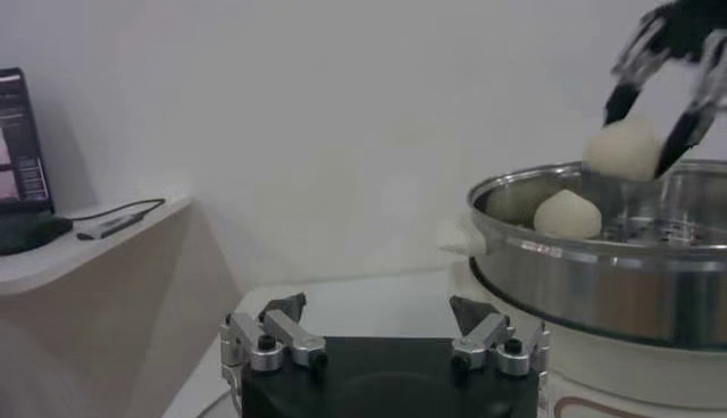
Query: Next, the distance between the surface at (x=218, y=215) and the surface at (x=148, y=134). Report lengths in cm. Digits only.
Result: 18.9
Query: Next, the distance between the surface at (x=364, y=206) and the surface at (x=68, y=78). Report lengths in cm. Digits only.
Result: 56.8
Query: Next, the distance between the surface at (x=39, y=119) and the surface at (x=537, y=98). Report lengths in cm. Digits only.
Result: 88.2
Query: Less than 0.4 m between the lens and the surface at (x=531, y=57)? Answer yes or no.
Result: No.
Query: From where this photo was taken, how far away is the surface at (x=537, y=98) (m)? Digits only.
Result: 0.618
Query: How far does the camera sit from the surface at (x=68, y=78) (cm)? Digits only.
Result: 65.6
